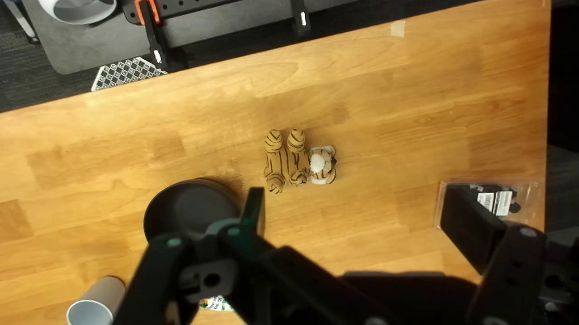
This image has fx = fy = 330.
[request] Of the surface at (172, 309) and the toy at (287, 160), which sits deeper in the scene?
[reply] the toy at (287, 160)
[request] Camera-to-surface at (51, 297) range, in mm? No need to be exact. Write numbers in words.
[reply] six hundred eighty-four millimetres
[request] I need to know: is the surface at (298, 270) nearer the camera than the bowl at (181, 203) is? True or false?
[reply] true
